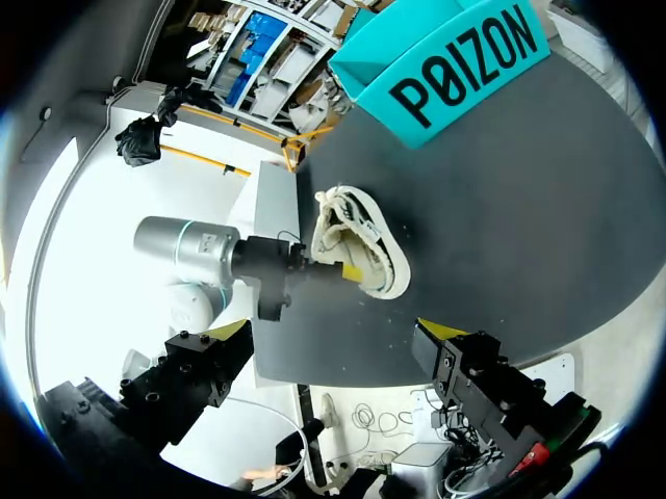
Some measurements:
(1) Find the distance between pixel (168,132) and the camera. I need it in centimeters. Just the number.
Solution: 150.7
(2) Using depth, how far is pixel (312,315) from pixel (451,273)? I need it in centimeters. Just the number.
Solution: 33.4
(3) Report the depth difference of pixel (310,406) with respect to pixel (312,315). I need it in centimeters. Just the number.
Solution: 99.3
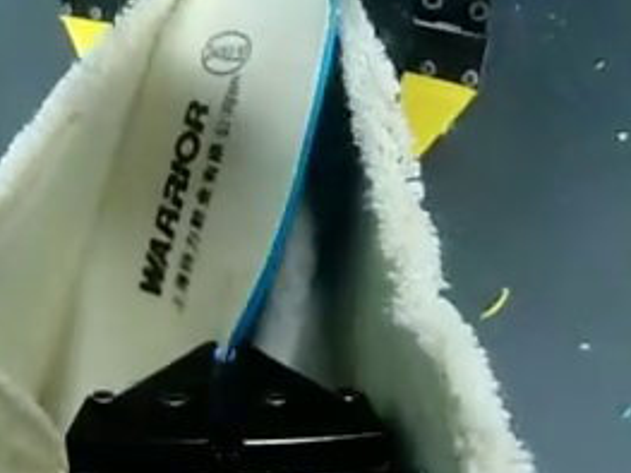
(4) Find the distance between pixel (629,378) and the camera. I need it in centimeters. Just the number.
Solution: 15.2
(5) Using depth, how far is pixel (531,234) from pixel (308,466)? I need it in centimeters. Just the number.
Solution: 11.3
